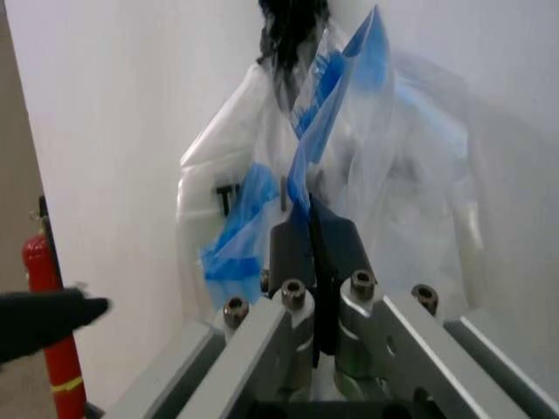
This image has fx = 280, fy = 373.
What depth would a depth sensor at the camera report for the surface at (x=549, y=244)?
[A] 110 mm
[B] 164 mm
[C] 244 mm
[C] 244 mm
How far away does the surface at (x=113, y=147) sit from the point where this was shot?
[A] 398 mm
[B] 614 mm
[B] 614 mm
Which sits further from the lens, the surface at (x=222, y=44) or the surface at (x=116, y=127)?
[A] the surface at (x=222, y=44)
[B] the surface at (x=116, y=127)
[B] the surface at (x=116, y=127)
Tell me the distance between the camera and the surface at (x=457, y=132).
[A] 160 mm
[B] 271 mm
[B] 271 mm
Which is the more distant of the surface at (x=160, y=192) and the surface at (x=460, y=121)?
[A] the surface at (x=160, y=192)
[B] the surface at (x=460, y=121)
[A] the surface at (x=160, y=192)
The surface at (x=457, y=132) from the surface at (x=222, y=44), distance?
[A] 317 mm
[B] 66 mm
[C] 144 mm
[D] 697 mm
[A] 317 mm
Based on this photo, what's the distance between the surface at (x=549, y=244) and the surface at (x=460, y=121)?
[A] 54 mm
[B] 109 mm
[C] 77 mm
[B] 109 mm
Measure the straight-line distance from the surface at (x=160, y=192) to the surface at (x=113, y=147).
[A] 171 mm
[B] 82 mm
[A] 171 mm
